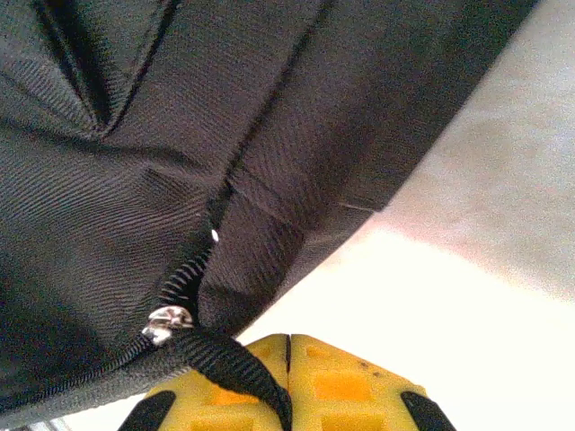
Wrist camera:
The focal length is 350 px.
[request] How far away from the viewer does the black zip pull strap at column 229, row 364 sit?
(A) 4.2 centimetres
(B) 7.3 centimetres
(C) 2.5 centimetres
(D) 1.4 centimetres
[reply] B
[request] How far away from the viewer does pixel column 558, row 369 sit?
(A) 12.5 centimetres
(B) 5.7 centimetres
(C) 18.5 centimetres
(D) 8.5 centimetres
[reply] A
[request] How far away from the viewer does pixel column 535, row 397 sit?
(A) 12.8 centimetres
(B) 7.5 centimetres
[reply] A
